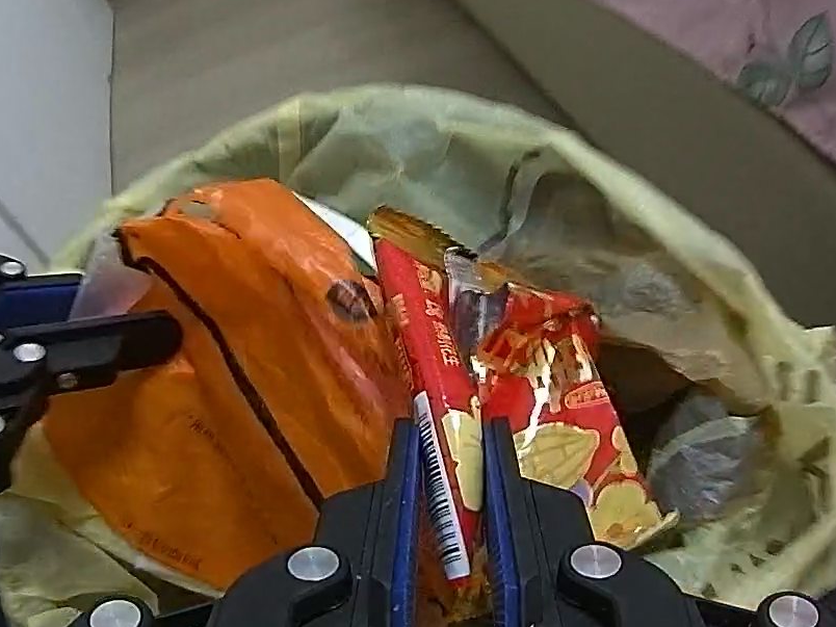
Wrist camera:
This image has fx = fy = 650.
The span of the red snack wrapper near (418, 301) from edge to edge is 1.2cm.
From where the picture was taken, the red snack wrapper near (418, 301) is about 13.6cm away.
